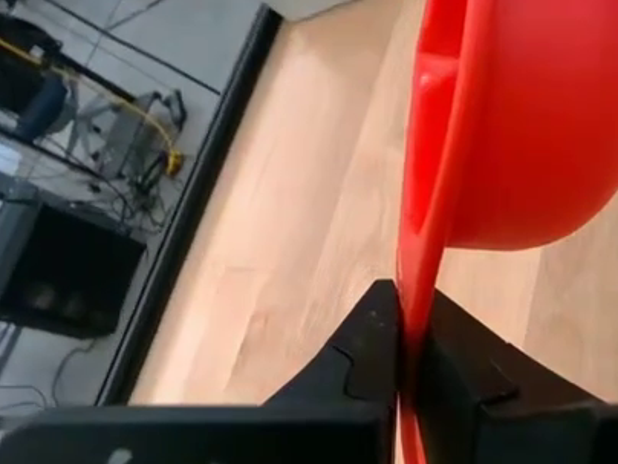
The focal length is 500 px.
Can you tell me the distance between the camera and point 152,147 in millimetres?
2863

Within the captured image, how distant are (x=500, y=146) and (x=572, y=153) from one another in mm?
10

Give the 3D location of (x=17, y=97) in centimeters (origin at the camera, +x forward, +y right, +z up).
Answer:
(281.9, -156.9, 73.1)

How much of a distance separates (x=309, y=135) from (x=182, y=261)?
6.04 inches

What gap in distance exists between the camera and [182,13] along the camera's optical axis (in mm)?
3500

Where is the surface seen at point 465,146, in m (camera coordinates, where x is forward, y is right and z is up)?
(0.062, 0.020, 0.011)

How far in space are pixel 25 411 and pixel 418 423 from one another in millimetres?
3115

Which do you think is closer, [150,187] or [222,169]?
[222,169]

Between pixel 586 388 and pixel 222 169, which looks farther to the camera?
pixel 222 169

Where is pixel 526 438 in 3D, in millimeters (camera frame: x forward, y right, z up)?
(46, 21, -20)

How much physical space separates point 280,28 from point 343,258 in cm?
28.0

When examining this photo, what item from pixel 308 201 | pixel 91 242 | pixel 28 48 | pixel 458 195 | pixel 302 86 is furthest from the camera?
pixel 28 48

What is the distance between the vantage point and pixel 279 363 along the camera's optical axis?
0.988 feet

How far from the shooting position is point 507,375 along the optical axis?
6.2 centimetres

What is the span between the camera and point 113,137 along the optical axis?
10.256ft

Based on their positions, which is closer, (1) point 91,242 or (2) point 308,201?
(2) point 308,201

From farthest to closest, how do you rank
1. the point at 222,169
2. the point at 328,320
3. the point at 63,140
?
the point at 63,140 > the point at 222,169 > the point at 328,320

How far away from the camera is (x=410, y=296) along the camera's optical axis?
0.255ft

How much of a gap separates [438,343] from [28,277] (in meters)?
2.469

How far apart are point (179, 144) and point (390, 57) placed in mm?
2515

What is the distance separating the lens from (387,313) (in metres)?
0.086

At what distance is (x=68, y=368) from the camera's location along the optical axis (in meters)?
2.587

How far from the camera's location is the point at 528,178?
66mm
